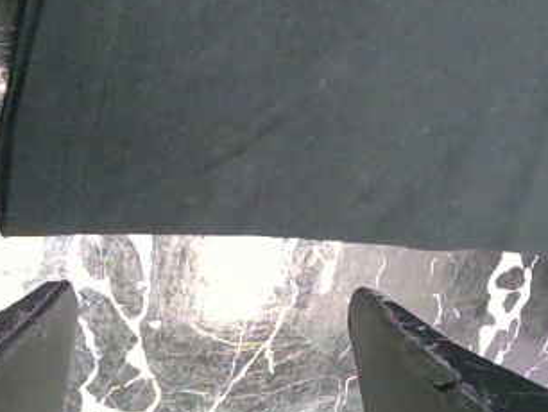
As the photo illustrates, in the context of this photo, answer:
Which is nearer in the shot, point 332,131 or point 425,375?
point 425,375

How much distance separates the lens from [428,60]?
219mm

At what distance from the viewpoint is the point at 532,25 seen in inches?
9.23

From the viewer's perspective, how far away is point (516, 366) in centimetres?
30.4

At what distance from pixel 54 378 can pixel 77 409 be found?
8.4cm

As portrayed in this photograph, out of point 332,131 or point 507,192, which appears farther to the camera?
point 507,192

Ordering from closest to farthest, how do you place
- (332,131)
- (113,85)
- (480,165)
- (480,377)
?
1. (480,377)
2. (113,85)
3. (332,131)
4. (480,165)

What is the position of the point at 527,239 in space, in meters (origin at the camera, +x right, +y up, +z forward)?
(0.096, -0.013, 0.273)

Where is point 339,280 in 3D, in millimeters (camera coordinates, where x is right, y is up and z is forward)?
(21, -25, 236)

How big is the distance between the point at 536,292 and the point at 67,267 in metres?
0.20

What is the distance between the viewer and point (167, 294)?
0.20 metres

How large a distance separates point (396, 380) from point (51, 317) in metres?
0.06

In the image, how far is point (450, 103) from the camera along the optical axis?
0.23 meters

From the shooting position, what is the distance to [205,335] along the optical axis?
0.712 ft

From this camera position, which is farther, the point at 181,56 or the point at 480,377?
the point at 181,56

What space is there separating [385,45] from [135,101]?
0.08m

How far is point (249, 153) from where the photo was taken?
199mm

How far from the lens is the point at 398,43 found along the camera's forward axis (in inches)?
8.29

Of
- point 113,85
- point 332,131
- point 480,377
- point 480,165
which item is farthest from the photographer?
point 480,165

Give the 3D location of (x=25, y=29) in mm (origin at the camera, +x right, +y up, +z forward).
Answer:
(-57, 41, 157)

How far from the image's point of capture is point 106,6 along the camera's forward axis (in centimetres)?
16.4

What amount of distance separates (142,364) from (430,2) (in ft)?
0.46

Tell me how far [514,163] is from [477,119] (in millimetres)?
28
